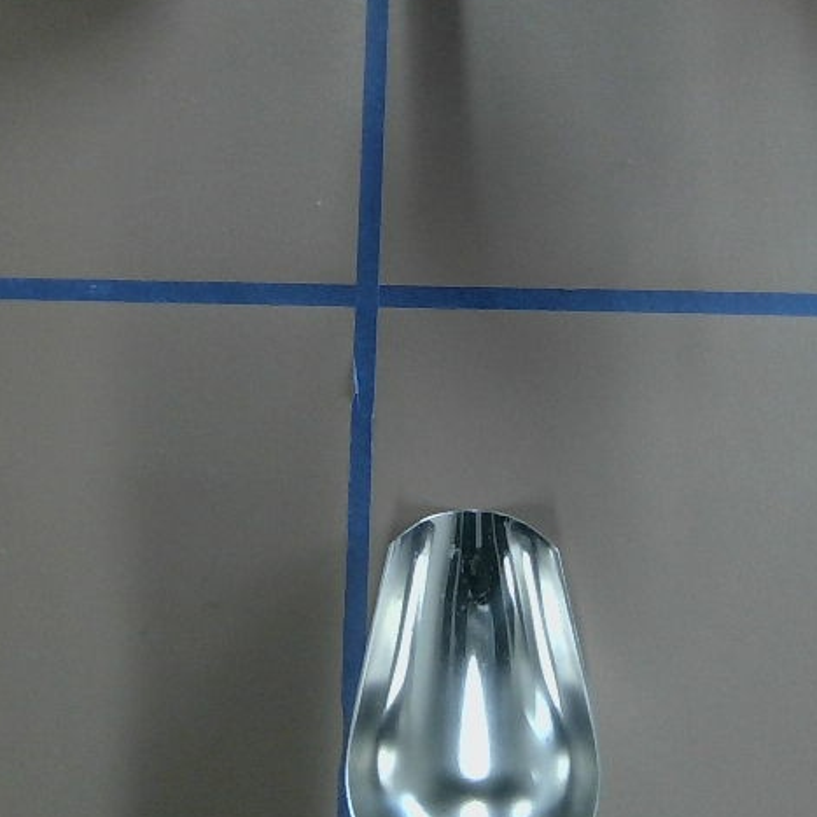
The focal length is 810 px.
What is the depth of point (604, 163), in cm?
36.1
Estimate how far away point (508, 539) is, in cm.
34.1
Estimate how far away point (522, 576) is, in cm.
33.7
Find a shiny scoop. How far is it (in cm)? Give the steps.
Position in the image: (471, 690)
Edges: (363, 669), (583, 669)
Span in pixels = 583 - 363 = 220 px
Actual span ≈ 9.0 cm
Depth = focal length · actual span / span in pixels = 810 · 9.0 / 220 = 33.1 cm
